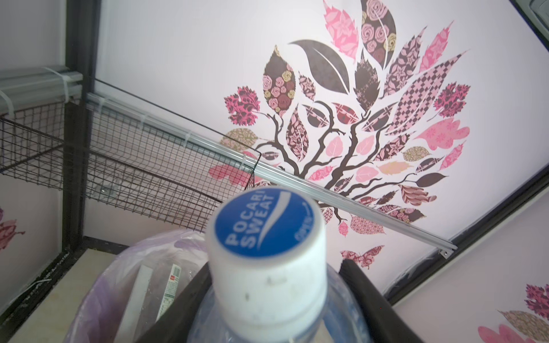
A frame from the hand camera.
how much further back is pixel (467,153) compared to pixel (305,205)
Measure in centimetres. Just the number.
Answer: 48.1
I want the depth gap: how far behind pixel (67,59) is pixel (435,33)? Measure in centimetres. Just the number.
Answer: 6.3
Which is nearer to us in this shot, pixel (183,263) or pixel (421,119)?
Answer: pixel (183,263)
